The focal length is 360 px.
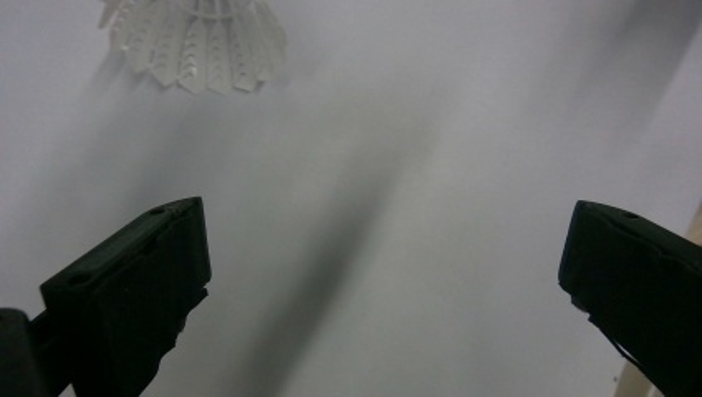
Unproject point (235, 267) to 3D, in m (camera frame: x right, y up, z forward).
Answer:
(-0.052, -0.031, 0.163)

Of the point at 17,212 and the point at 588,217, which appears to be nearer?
the point at 588,217

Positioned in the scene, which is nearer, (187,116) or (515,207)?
(187,116)

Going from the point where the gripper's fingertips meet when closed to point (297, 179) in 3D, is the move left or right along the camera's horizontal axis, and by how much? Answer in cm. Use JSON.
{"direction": "left", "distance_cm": 3.5}

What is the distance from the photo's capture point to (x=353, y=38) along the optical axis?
17.0cm

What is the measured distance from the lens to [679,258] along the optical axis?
0.062 metres

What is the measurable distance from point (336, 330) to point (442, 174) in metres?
0.091

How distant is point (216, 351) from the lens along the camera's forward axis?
16.2 cm

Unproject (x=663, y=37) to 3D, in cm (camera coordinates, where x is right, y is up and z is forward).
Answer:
(16.9, 8.8, 19.4)

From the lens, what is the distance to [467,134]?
179 mm

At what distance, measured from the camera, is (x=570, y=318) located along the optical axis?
188 mm

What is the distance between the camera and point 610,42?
190mm

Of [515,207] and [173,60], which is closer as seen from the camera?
[173,60]

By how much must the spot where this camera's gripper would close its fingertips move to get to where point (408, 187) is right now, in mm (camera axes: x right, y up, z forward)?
(18, 13, 61)

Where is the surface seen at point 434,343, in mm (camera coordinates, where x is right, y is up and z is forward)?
(41, -71, 177)

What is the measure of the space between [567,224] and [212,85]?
0.188 metres

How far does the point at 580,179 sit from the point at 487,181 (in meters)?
0.052

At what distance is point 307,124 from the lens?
16.7 centimetres

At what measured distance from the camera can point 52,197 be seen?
15.2cm

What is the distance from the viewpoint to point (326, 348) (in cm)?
16.9

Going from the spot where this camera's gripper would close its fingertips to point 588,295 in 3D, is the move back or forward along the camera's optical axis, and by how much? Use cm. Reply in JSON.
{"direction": "back", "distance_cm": 3.3}

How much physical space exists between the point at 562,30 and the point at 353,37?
4.36 inches

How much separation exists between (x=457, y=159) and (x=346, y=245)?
69 mm

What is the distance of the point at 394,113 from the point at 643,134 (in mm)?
138

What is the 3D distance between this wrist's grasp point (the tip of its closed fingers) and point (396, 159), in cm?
6.7
